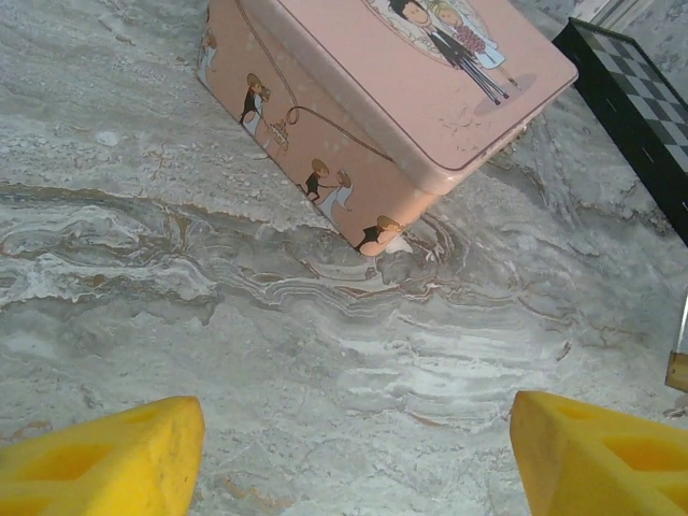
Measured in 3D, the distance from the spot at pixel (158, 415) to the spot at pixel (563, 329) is 30.9 cm.
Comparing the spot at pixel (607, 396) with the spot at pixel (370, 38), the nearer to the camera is the spot at pixel (370, 38).
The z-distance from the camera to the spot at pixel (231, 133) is 26.6 cm.
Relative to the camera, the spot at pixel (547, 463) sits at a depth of 7.7 cm.
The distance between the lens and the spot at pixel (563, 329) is 31.6 cm.
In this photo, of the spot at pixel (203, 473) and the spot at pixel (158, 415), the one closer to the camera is the spot at pixel (158, 415).
